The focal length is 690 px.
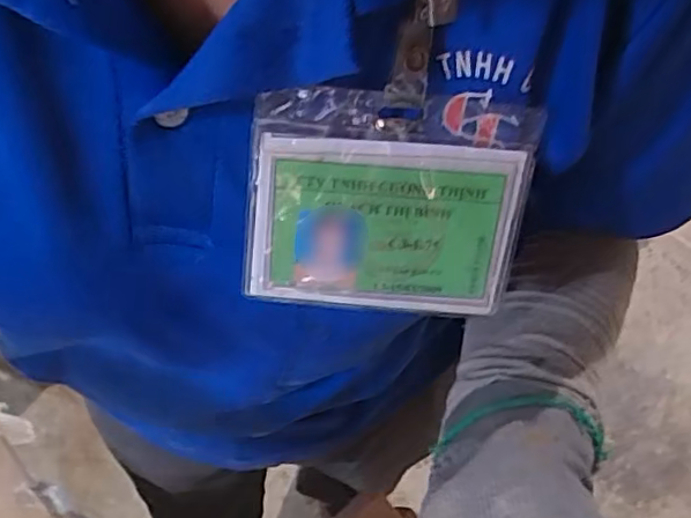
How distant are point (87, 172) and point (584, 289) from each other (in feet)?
0.745

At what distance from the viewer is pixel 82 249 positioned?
25.9cm

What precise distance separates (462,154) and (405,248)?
0.041 meters

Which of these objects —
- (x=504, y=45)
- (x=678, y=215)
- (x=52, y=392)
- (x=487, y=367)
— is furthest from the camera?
(x=52, y=392)

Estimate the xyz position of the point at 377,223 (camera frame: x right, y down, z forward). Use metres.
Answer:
(0.012, -0.013, 0.254)

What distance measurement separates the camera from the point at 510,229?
0.260 metres

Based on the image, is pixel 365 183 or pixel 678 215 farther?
pixel 678 215

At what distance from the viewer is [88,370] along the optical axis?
1.203 feet

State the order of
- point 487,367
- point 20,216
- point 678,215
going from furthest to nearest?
point 678,215 → point 487,367 → point 20,216

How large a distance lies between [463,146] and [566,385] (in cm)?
10.4

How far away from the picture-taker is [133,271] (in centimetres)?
26.9

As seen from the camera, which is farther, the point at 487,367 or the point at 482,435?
the point at 487,367

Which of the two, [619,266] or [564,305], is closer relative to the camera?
[564,305]

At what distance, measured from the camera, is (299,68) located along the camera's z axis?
8.21 inches

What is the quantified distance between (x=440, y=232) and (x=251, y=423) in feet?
0.586

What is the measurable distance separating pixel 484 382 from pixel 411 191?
9.0cm

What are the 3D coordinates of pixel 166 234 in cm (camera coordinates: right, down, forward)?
(-6.8, -0.9, 26.1)

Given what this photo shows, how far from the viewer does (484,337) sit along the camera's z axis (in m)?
0.317

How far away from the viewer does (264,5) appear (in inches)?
8.13

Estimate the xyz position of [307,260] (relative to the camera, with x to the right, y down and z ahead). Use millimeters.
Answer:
(-14, 1, 259)

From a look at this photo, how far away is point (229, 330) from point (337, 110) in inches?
4.36

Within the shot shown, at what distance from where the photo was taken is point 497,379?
10.97 inches

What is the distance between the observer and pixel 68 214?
24.9 cm
